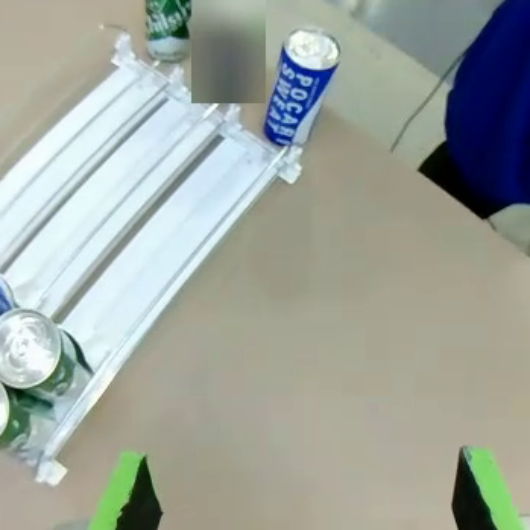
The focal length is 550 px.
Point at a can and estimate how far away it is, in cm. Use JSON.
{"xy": [312, 53], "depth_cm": 44.6}
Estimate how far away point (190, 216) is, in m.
0.509
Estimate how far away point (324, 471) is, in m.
0.473
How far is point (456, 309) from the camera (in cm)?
54.8
